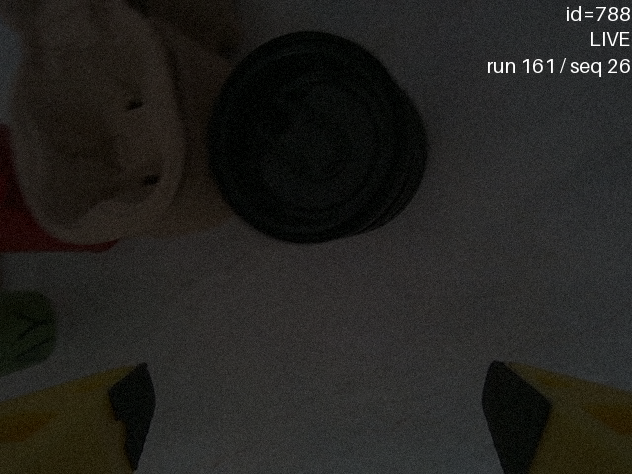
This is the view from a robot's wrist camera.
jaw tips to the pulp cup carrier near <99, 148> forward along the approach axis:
15.7 cm.
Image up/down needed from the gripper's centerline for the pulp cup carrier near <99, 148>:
Up.
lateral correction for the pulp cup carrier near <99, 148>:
Left.
